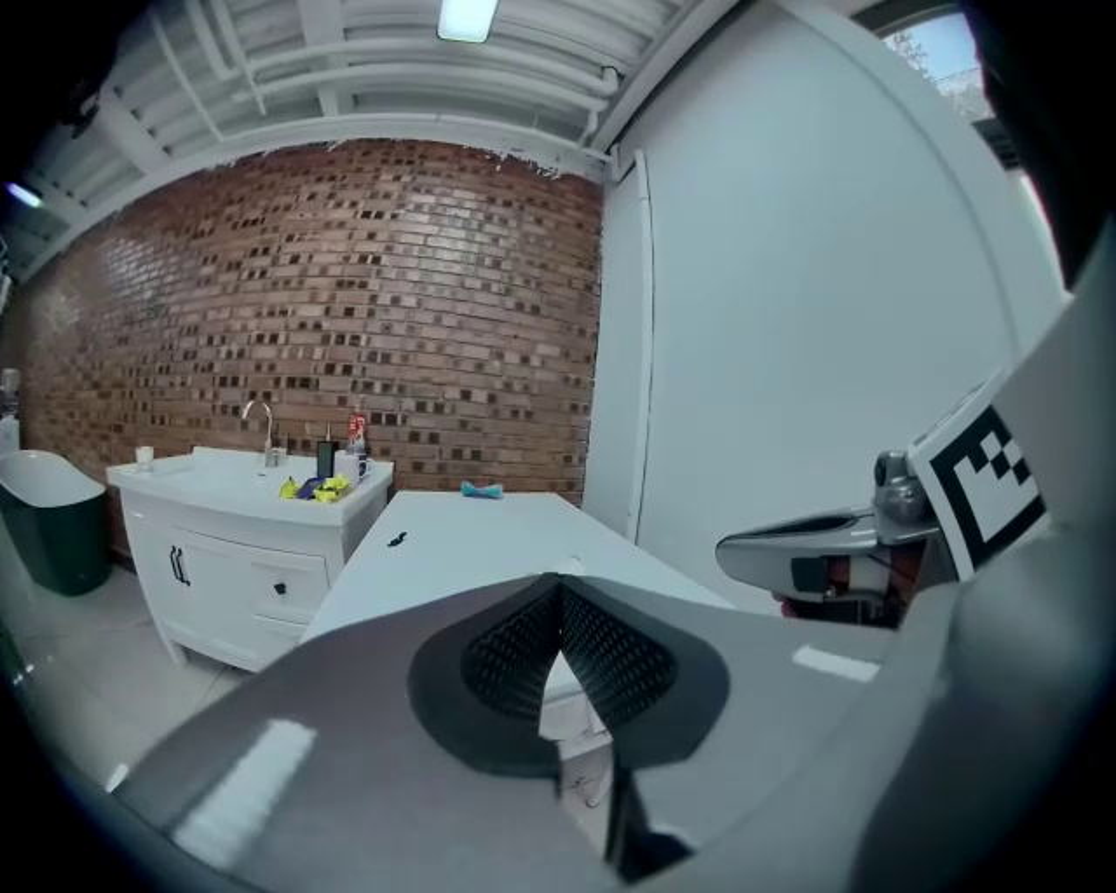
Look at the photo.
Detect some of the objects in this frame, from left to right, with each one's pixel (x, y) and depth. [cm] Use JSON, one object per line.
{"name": "black soap dispenser", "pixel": [326, 449], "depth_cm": 76.3}
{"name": "yellow cloth", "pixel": [332, 489], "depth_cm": 55.7}
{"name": "white cup", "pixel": [354, 468], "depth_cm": 74.9}

